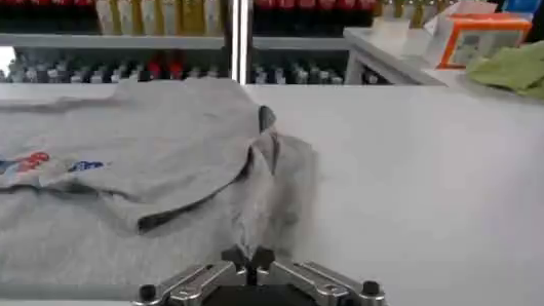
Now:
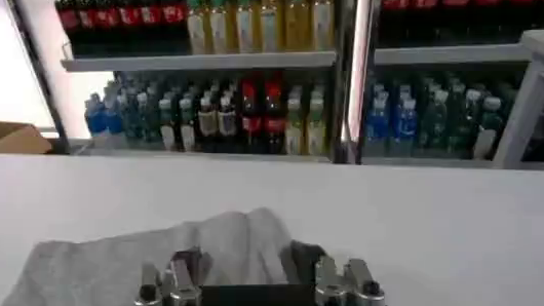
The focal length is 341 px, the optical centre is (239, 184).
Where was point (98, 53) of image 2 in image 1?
[2, 29]
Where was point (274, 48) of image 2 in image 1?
[174, 33]
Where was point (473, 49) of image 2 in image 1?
[319, 40]
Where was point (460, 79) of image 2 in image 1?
[316, 64]
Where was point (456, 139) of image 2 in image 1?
hidden
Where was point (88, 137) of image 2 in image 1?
out of view
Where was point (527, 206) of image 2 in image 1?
[307, 96]
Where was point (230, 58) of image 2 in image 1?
[136, 39]
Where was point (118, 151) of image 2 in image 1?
hidden
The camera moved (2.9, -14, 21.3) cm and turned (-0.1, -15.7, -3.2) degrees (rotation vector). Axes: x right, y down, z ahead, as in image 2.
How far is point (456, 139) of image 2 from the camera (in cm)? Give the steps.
In image 1: hidden, so can't triangulate
Depth by eye: about 99.3 cm
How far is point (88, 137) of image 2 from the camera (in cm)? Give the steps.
In image 1: out of view, so can't triangulate
Depth by eye: about 205.2 cm
